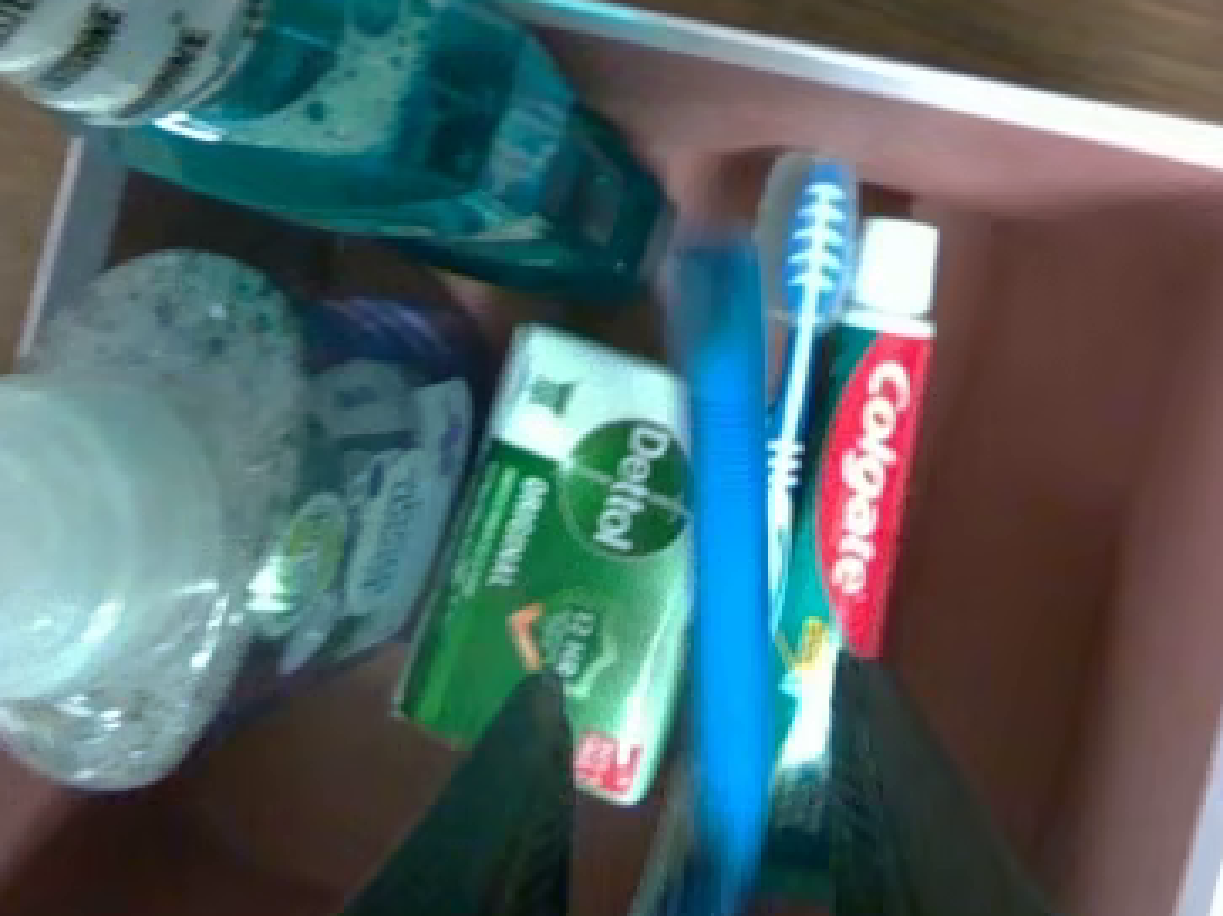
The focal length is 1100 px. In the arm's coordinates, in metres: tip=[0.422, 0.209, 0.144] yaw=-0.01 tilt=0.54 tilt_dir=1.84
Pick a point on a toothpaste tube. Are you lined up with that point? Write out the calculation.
Toothpaste tube: at (850, 506)
Spot straight below the gripper: (757, 561)
Error right in the picture ≈ 0.018 m
Error up in the picture ≈ 0.011 m
Picture right, in the arm's axes = (cos(yaw), sin(yaw)) = (cos(-0.01), sin(-0.01)) = (1.000, -0.010)
Picture up, in the arm's axes = (-sin(yaw), cos(yaw)) = (0.010, 1.000)
Move = error right × picture right + error up × picture up = 0.018 × (1.000, -0.010) + 0.011 × (0.010, 1.000) = (0.018, 0.011) m
New position = tip + move = (0.422, 0.209) + (0.018, 0.011) = (0.440, 0.220) m
Distance to move = √(0.018² + 0.011²) = 0.021 m
Lined up (within 0.02 m)? 0.021 ≥ 0.02, so no
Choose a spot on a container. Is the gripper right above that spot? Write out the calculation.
Container: at (1120, 314)
Spot straight below the gripper: (757, 561)
Error right in the picture ≈ 0.074 m
Error up in the picture ≈ 0.051 m
Picture right, in the arm's axes = (cos(yaw), sin(yaw)) = (cos(-0.01), sin(-0.01)) = (1.000, -0.010)
Picture up, in the arm's axes = (-sin(yaw), cos(yaw)) = (0.010, 1.000)
Move = error right × picture right + error up × picture up = 0.074 × (1.000, -0.010) + 0.051 × (0.010, 1.000) = (0.075, 0.050) m
New position = tip + move = (0.422, 0.209) + (0.075, 0.050) = (0.497, 0.259) m
Distance to move = √(0.075² + 0.050²) = 0.090 m
Lined up (within 0.02 m)? 0.090 ≥ 0.02, so no
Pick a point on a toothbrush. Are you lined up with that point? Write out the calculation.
Toothbrush: at (806, 217)
Spot straight below the gripper: (757, 561)
Error right in the picture ≈ 0.009 m
Error up in the picture ≈ 0.069 m
Picture right, in the arm's axes = (cos(yaw), sin(yaw)) = (cos(-0.01), sin(-0.01)) = (1.000, -0.010)
Picture up, in the arm's axes = (-sin(yaw), cos(yaw)) = (0.010, 1.000)
Move = error right × picture right + error up × picture up = 0.009 × (1.000, -0.010) + 0.069 × (0.010, 1.000) = (0.010, 0.069) m
New position = tip + move = (0.422, 0.209) + (0.010, 0.069) = (0.432, 0.278) m
Distance to move = √(0.010² + 0.069²) = 0.070 m
Lined up (within 0.02 m)? 0.070 ≥ 0.02, so no
